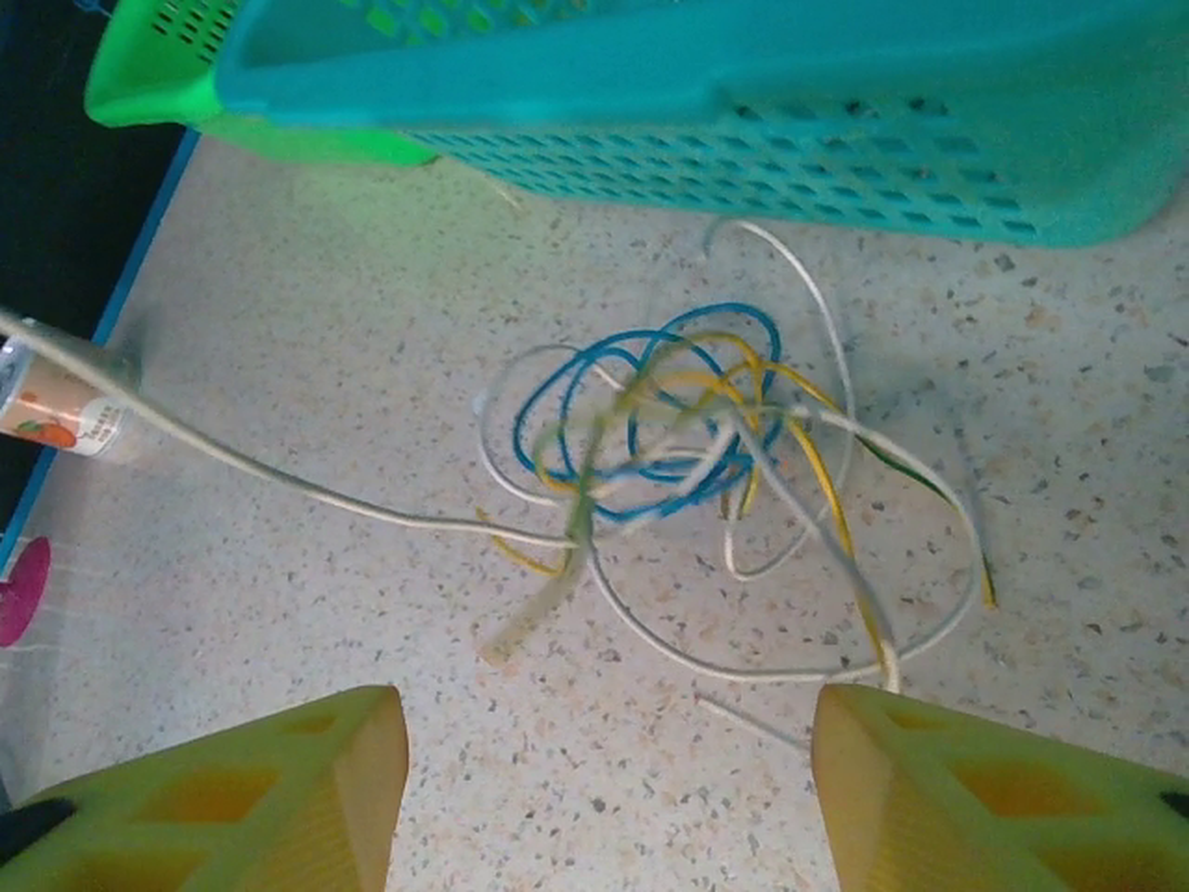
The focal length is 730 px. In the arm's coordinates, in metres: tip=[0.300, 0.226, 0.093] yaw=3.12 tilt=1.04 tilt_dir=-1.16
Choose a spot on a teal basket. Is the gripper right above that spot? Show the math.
Teal basket: pixel (1026, 121)
Going straight down, the gripper lands at: (834, 748)
Offset right in the picture ≈ 0.063 m
Offset up in the picture ≈ 0.075 m
Picture right, in the arm's axes = (cos(yaw), sin(yaw)) = (cos(3.12), sin(3.12)) = (-1.000, 0.022)
Picture up, in the arm's axes = (-sin(yaw), cos(yaw)) = (-0.022, -1.000)
Move = offset right · picture right + offset up · picture up = 0.063 · (-1.000, 0.022) + 0.075 · (-0.022, -1.000) = (-0.065, -0.074) m
Target = tip + move = (0.300, 0.226) + (-0.065, -0.074) = (0.235, 0.152) m
Distance to move = √((-0.065)² + (-0.074)²) = 0.098 m
Lined up (within 0.02 m)? 0.098 ≥ 0.02, so no
